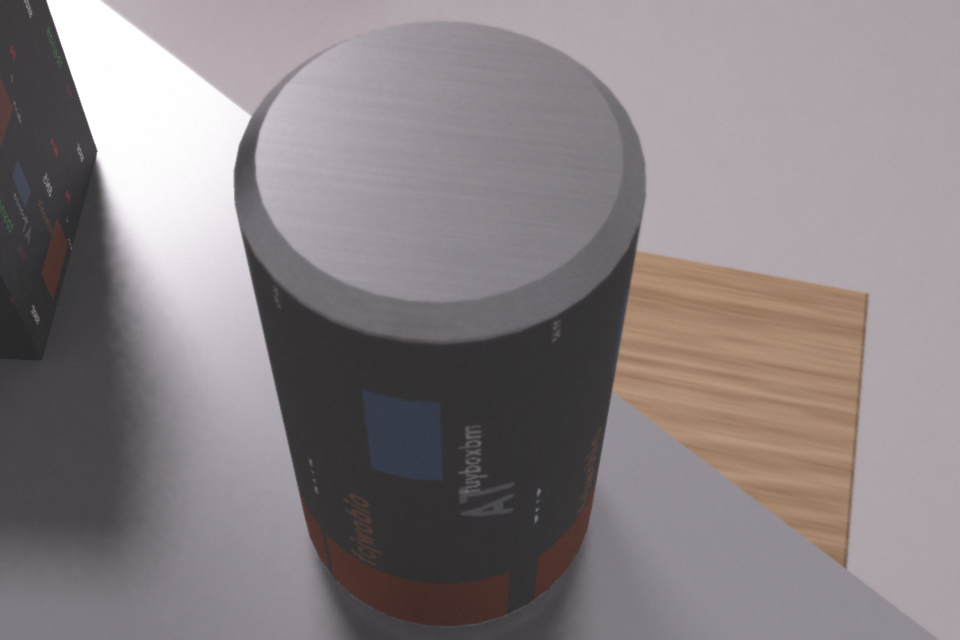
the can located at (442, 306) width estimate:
0.06 m
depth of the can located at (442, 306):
0.20 m
